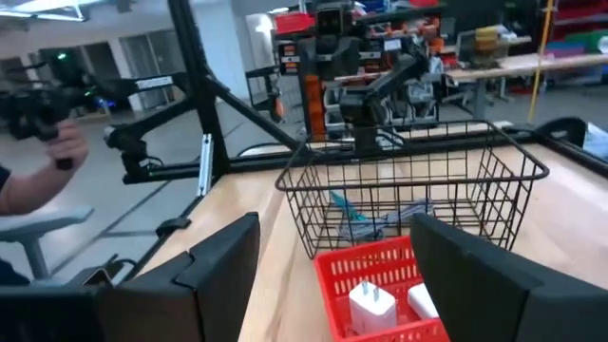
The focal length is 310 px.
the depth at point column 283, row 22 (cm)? Depth: 231.9 cm.
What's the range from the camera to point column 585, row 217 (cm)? Looks like 40.3 cm.
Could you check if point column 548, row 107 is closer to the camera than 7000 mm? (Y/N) Y
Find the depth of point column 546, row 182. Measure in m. It's about 0.496 m away.
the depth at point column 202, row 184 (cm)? I'd say 68.1 cm.
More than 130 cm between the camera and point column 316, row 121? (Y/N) Y
